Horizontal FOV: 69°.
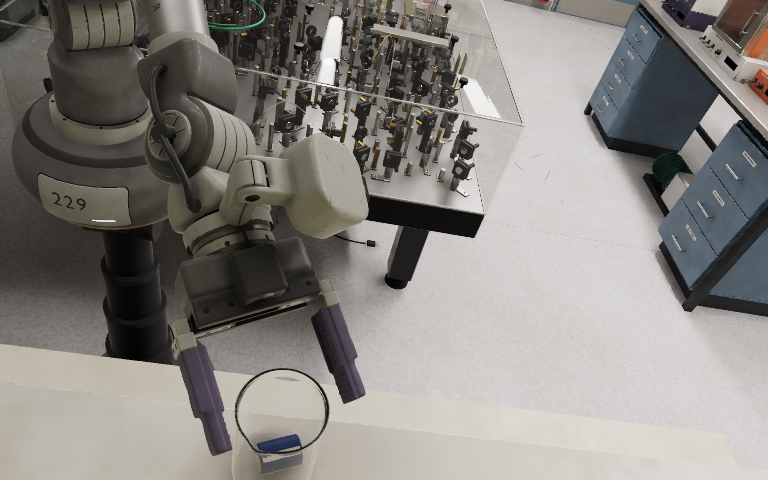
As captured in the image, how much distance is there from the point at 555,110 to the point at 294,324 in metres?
2.88

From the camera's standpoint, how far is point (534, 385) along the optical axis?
2.30 meters

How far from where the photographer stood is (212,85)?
45.6cm

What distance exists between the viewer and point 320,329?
1.489 ft

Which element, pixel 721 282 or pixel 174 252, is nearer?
pixel 174 252

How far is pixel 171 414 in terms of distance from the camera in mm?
499

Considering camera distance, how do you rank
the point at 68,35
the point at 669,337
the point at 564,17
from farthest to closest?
the point at 564,17
the point at 669,337
the point at 68,35

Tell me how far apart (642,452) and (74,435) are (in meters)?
1.02

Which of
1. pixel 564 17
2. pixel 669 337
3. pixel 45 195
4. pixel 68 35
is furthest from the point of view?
pixel 564 17

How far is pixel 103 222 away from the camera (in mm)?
980

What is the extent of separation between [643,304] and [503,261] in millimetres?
733

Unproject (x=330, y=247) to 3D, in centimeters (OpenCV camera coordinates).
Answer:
(-25.1, 3.5, 263.0)

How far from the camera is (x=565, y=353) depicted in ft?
8.08

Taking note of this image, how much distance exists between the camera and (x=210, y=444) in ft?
1.25

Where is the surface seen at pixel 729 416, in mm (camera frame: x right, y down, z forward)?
(1479, 755, 2402)

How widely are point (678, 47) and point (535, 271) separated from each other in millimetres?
1651

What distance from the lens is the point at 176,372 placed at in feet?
3.31

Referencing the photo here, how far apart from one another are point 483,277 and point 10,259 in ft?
6.59

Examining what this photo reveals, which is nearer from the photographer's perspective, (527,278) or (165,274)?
(165,274)

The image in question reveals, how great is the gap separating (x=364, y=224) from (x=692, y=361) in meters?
1.67

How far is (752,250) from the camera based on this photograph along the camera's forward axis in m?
2.62

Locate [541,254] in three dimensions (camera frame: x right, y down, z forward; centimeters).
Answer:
(82.3, 7.6, 293.1)
